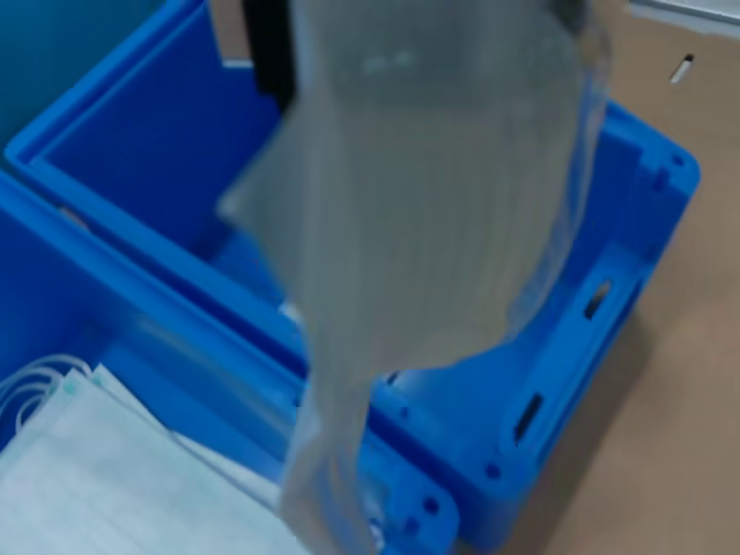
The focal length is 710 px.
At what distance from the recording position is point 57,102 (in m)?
0.316

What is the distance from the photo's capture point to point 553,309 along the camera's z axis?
1.200 ft

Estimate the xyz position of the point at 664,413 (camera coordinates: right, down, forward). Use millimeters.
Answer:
(133, 63, 329)

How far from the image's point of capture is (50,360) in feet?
1.250

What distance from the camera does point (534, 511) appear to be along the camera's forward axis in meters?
0.316

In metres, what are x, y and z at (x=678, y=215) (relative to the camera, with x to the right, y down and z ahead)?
(0.122, -0.024, 0.287)

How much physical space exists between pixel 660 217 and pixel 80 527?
0.292m

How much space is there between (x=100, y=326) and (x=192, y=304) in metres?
0.140

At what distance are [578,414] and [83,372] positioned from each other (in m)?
0.258

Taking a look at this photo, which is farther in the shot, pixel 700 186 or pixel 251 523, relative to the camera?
pixel 700 186

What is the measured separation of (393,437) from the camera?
259mm

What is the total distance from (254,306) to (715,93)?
12.55 inches

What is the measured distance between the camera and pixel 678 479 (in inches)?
12.27

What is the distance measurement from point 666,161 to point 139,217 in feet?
0.828

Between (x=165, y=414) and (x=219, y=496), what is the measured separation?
0.197ft

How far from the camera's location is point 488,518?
0.868 ft

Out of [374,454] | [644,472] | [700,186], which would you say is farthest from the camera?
[700,186]

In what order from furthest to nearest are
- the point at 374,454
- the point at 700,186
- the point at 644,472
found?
the point at 700,186, the point at 644,472, the point at 374,454

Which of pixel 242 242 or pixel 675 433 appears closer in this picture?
pixel 675 433

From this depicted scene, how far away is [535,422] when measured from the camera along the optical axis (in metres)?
0.259

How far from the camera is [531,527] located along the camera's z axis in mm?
312

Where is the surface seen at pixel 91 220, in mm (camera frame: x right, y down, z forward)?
(-112, -22, 289)

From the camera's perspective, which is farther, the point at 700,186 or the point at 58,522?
the point at 700,186
